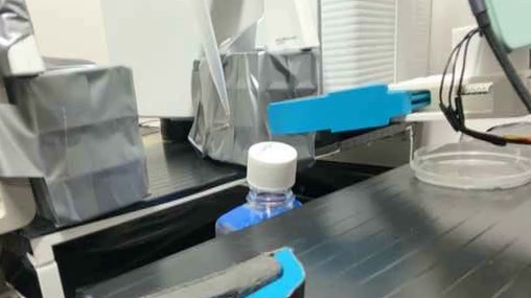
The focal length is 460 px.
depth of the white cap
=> 343 mm
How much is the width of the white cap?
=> 38 mm
